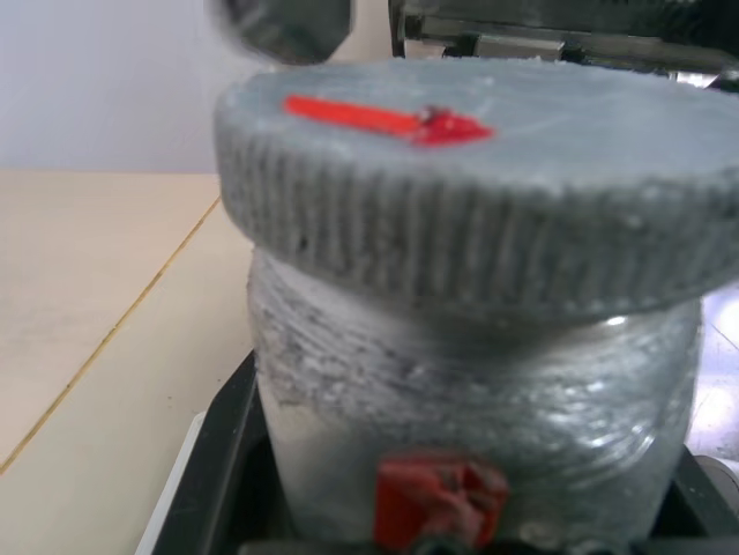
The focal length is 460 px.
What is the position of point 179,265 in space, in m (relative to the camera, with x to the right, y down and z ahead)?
(-0.170, -0.013, 0.408)

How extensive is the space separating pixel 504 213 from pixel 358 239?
1.6 centimetres

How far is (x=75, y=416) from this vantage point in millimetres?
267

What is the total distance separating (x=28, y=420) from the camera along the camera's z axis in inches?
10.45

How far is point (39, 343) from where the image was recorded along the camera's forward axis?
1.050 ft

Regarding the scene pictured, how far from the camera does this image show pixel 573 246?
47 millimetres

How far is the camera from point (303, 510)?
0.06 m

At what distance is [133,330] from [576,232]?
1.147ft

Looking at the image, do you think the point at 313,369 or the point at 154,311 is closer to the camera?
the point at 313,369

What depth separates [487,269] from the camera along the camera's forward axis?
5.0 cm

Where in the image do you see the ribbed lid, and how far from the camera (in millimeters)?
[484, 195], 47 millimeters

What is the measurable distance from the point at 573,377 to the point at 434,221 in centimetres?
2.7

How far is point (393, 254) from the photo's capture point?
0.05m

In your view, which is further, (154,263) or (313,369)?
(154,263)

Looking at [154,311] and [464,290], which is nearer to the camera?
[464,290]

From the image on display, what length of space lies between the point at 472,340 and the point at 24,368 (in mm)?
349

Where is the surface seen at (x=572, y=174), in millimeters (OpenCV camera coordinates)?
(22, -11, 48)

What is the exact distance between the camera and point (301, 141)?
0.05 meters
